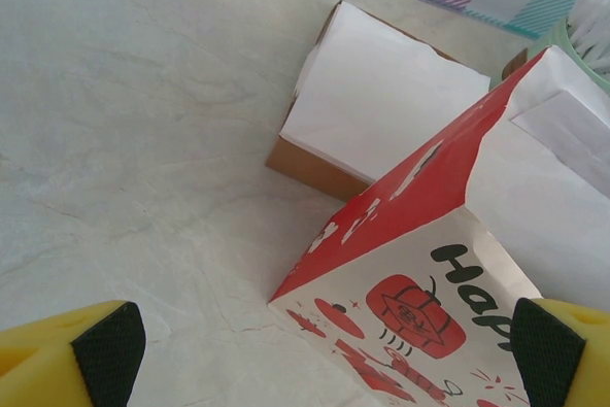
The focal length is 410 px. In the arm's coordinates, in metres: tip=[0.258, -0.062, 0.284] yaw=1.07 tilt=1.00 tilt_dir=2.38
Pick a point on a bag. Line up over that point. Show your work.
Bag: pixel (433, 261)
Spot straight below the gripper: (202, 366)
Error right in the image ≈ 0.055 m
Error up in the image ≈ 0.027 m
Image right, in the arm's axes = (cos(yaw), sin(yaw)) = (cos(1.07), sin(1.07)) = (0.480, 0.877)
Image up, in the arm's axes = (-sin(yaw), cos(yaw)) = (-0.877, 0.480)
Move = error right × image right + error up × image up = 0.055 × (0.480, 0.877) + 0.027 × (-0.877, 0.480) = (0.003, 0.061) m
Target = tip + move = (0.258, -0.062) + (0.003, 0.061) = (0.261, -0.001) m
Distance to move = √(0.003² + 0.061²) = 0.061 m
Already lined up (within 0.02 m)? 0.061 ≥ 0.02, so no
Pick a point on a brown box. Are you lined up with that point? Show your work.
Brown box: pixel (371, 111)
Spot straight below the gripper: (202, 366)
Error right in the image ≈ 0.126 m
Error up in the image ≈ 0.225 m
Image right, in the arm's axes = (cos(yaw), sin(yaw)) = (cos(1.07), sin(1.07)) = (0.480, 0.877)
Image up, in the arm's axes = (-sin(yaw), cos(yaw)) = (-0.877, 0.480)
Move = error right × image right + error up × image up = 0.126 × (0.480, 0.877) + 0.225 × (-0.877, 0.480) = (-0.137, 0.219) m
Target = tip + move = (0.258, -0.062) + (-0.137, 0.219) = (0.121, 0.157) m
Distance to move = √((-0.137)² + 0.219²) = 0.258 m
Lined up (within 0.02 m)? 0.258 ≥ 0.02, so no
